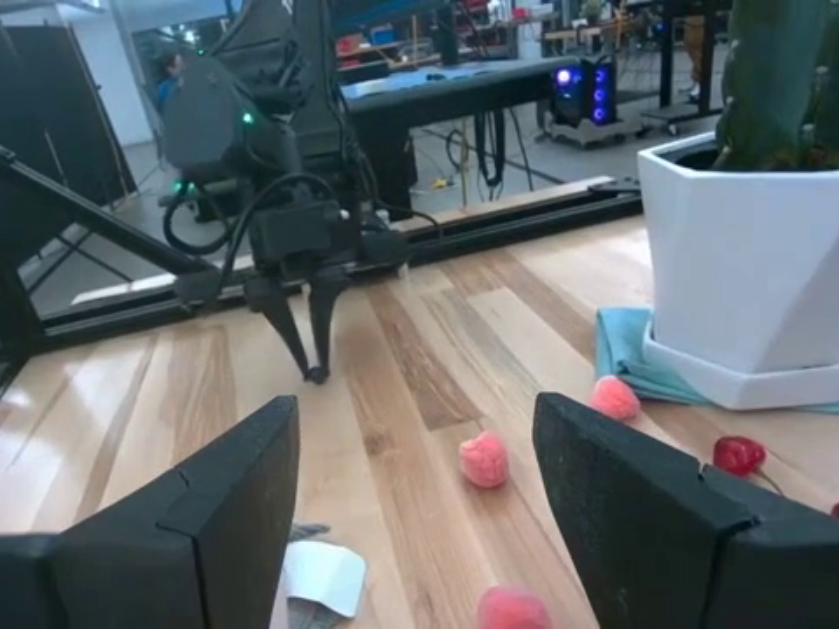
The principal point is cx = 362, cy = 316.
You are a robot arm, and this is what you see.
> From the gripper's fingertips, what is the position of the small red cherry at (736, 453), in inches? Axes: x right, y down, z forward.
(7.2, 2.0, 7.2)
